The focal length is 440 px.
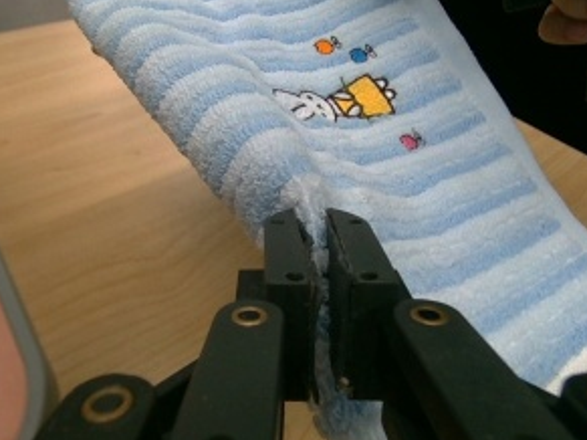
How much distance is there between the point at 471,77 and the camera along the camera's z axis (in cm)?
20.3

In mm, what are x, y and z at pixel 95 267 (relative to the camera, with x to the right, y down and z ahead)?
(-113, 27, 243)

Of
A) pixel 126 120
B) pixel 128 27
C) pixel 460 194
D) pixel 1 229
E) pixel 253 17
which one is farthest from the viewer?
pixel 126 120

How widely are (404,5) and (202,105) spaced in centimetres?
13.5

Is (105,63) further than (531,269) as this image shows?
Yes

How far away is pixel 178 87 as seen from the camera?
0.138 meters

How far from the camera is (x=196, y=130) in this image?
0.134 meters

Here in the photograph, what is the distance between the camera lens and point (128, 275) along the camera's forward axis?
0.242 m

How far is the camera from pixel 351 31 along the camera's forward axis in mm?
209

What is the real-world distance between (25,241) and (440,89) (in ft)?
0.789

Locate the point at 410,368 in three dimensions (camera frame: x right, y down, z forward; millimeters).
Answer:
(17, 22, 65)

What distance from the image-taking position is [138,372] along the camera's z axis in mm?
205

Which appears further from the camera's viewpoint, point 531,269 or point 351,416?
point 531,269

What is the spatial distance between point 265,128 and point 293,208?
2.8 centimetres

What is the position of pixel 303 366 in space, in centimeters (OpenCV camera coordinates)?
(0.2, 2.7, 8.1)

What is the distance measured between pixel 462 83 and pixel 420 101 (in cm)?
2.3

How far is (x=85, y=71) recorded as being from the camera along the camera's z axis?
1.273ft

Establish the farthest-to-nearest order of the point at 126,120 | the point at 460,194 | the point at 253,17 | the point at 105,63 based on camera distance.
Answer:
the point at 105,63 > the point at 126,120 > the point at 253,17 > the point at 460,194

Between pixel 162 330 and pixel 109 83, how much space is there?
0.836 ft

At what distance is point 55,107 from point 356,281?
35.0 cm

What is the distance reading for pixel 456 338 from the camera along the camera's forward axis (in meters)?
0.066

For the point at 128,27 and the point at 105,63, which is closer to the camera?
the point at 128,27

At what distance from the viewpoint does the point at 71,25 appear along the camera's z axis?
1.477 feet
